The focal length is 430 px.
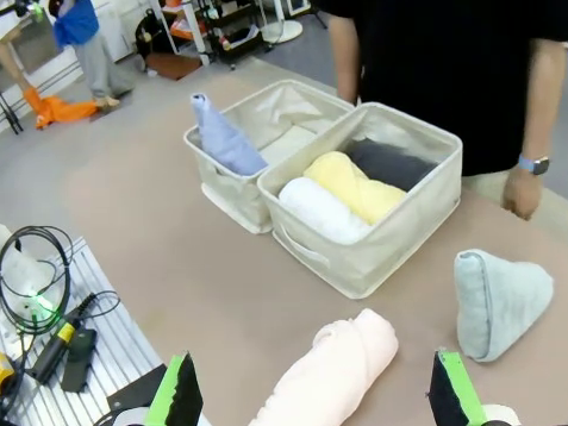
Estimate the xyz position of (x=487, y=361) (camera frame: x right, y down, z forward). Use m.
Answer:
(0.274, 0.200, 0.517)

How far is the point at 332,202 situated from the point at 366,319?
200 mm

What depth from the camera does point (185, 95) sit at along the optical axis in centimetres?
306.2

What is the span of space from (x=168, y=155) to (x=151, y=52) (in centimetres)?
303.5

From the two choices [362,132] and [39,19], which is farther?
[39,19]

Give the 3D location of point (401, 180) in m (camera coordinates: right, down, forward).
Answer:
(0.196, -0.056, 0.704)

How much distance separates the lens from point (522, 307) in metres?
0.499

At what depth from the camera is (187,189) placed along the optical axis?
918 mm

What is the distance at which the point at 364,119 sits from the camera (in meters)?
0.777

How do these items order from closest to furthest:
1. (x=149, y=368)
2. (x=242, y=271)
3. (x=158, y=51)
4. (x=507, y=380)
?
(x=507, y=380)
(x=242, y=271)
(x=149, y=368)
(x=158, y=51)

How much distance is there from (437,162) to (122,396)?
0.736m

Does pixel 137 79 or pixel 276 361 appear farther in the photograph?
pixel 137 79

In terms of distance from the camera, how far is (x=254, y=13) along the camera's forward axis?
3177 mm

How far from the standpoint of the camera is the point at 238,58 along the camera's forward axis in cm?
324.0

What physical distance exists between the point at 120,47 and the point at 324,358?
433.4cm

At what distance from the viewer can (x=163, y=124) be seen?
1.136m

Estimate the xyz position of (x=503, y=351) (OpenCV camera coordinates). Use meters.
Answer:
(0.296, 0.187, 0.515)

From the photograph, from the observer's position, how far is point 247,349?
633mm

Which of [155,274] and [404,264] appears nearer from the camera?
[404,264]

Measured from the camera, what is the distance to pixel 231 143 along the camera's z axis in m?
0.789

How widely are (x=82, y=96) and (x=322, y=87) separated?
2251mm

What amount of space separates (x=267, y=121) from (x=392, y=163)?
1.045ft

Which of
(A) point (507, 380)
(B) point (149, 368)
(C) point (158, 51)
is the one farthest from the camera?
(C) point (158, 51)
